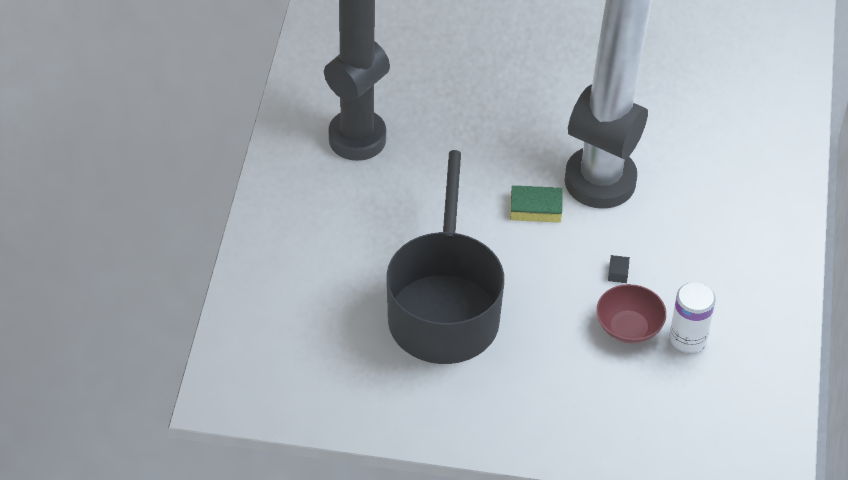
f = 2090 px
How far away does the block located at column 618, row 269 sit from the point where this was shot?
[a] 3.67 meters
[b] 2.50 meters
a
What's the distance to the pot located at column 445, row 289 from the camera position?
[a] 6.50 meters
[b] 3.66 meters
b
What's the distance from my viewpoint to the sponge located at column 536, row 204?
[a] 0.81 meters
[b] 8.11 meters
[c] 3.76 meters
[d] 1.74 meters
c
